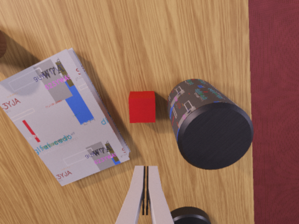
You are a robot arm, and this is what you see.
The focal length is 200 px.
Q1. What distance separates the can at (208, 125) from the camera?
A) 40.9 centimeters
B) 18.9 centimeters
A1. B) 18.9 centimeters

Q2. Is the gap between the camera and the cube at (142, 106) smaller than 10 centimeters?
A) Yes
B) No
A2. B) No

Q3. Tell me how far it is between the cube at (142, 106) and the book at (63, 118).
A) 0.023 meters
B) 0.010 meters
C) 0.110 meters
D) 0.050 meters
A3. C) 0.110 meters

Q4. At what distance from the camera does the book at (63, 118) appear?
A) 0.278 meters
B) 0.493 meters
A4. A) 0.278 meters

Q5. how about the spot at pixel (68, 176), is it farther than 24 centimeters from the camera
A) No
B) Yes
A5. B) Yes

